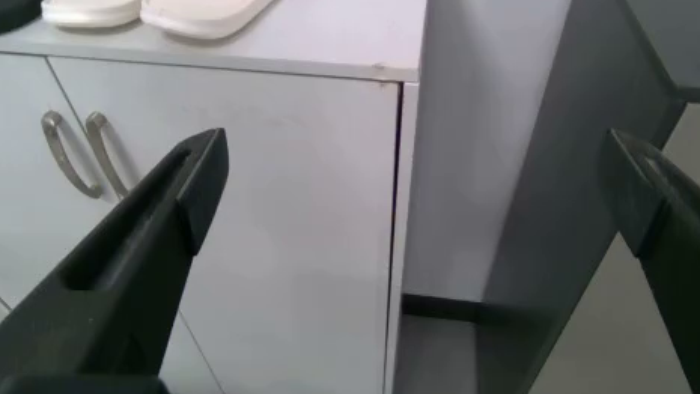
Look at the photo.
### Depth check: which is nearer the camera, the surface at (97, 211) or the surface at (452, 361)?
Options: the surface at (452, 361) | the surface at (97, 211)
the surface at (97, 211)

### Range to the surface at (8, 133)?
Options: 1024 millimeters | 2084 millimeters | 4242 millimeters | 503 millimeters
503 millimeters

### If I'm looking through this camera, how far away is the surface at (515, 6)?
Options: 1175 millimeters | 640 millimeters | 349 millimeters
640 millimeters

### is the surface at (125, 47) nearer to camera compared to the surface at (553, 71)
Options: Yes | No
Yes

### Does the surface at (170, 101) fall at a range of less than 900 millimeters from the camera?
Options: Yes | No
Yes

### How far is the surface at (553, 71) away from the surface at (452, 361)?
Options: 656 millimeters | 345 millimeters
656 millimeters

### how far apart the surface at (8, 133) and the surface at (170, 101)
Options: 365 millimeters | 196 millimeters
196 millimeters

